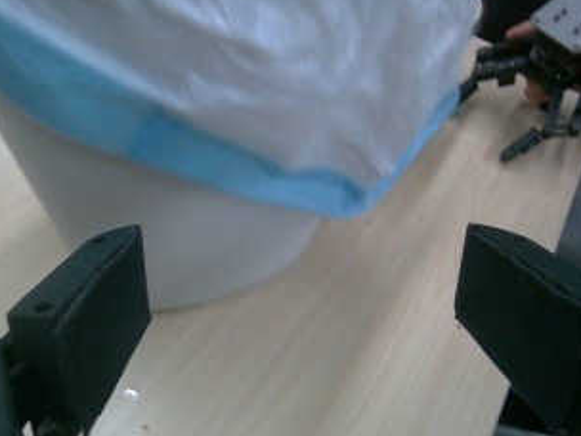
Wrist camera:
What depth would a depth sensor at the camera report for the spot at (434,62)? 6.2 inches
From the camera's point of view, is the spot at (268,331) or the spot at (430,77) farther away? The spot at (268,331)
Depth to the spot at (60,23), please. 4.0 inches
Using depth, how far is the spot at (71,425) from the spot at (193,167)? 4.0 inches
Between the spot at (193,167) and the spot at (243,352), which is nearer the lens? The spot at (193,167)
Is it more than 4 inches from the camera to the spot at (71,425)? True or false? False
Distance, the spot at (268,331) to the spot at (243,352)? 0.9 inches
